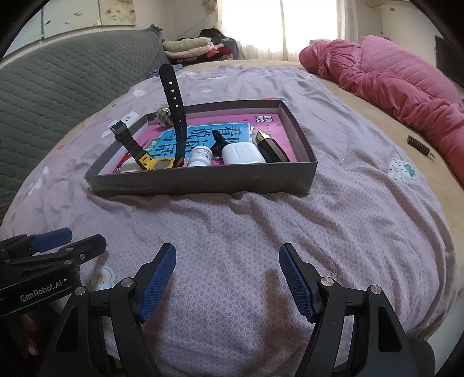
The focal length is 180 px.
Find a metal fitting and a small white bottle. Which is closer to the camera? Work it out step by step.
Metal fitting: at (163, 115), depth ≈ 30.9 cm
Small white bottle: at (200, 155), depth ≈ 18.9 cm
Depths: 18.9 < 30.9
Answer: small white bottle
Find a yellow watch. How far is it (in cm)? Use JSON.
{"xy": [158, 164], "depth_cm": 20.5}
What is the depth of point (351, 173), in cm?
19.8
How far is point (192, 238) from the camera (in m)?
0.164
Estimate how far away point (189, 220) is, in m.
0.177
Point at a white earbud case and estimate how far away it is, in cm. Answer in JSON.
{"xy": [242, 154], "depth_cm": 19.0}
